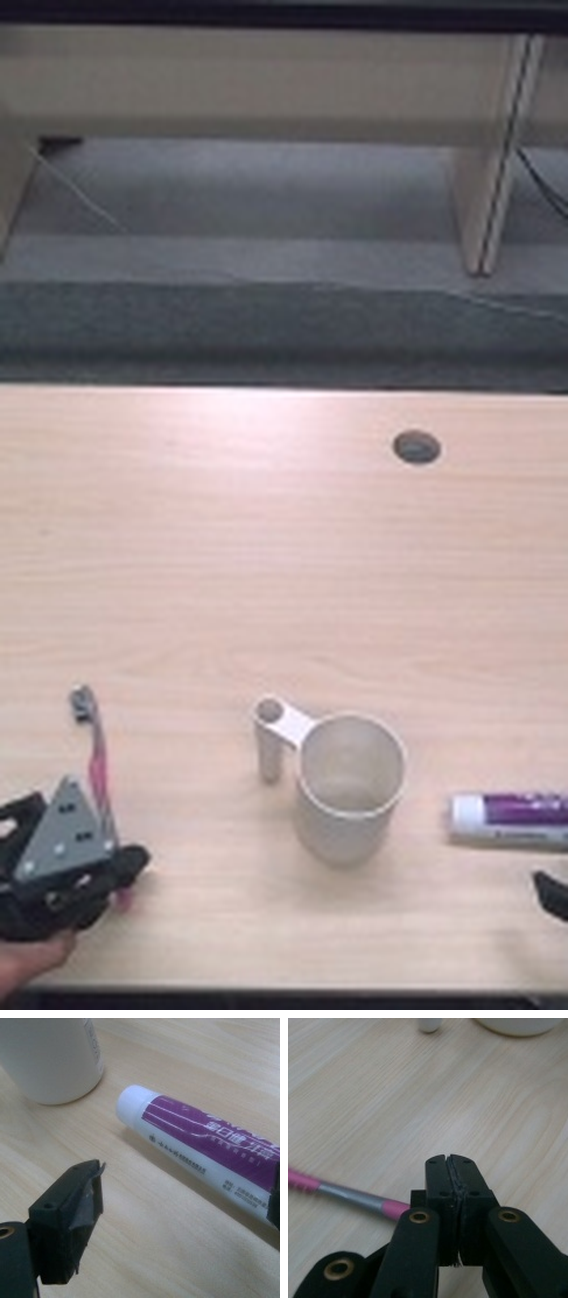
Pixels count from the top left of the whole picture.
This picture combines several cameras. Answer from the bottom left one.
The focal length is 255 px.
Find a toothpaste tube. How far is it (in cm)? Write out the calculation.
Position in the image: (220, 1149)
Edge pixels: (233, 1201), (268, 1142)
Size in pixels = sqrt((268 - 233)**2 + (1201 - 1142)**2) = 69 px
Real size ~ 3.5 cm
Distance from the camera = focal length * real size / size in pixels = 255 * 3.5 / 69 = 12.9 cm
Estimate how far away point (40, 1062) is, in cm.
16.6
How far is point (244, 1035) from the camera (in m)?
0.23
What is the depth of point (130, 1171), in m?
0.16
